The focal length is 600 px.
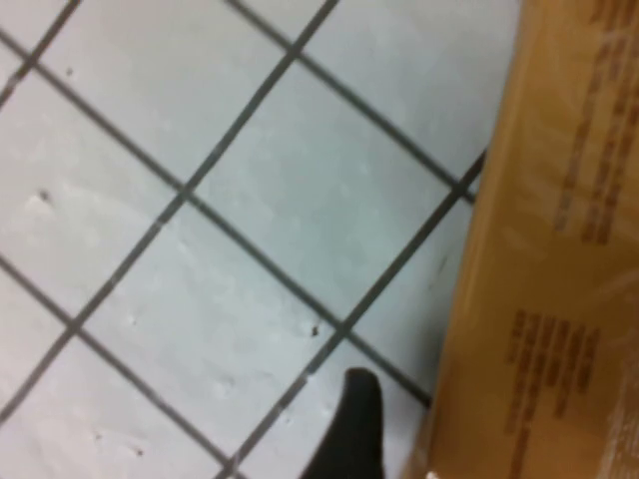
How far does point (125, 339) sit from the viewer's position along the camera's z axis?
0.147 m

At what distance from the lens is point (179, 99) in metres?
0.148

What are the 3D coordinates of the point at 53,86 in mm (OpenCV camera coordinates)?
(-65, -41, 151)

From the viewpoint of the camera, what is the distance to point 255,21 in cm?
14.7

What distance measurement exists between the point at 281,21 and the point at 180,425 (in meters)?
0.100

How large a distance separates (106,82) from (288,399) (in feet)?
0.292

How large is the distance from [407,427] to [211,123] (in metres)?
0.086

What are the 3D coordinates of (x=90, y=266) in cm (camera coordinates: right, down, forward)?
(-5.5, 0.4, 14.8)

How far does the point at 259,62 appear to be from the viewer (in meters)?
0.147

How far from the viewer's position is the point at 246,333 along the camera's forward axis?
0.474 feet

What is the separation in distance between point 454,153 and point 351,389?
2.56 inches

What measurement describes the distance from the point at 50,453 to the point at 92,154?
7.3 centimetres

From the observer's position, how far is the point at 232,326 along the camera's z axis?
145 millimetres

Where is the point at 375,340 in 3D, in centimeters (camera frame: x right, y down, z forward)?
(1.4, 2.1, 14.2)

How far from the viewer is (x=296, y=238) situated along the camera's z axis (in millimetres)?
144

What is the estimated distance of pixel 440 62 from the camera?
0.469 ft

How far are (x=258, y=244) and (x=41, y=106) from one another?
6.4 centimetres

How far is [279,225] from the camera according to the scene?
0.145m
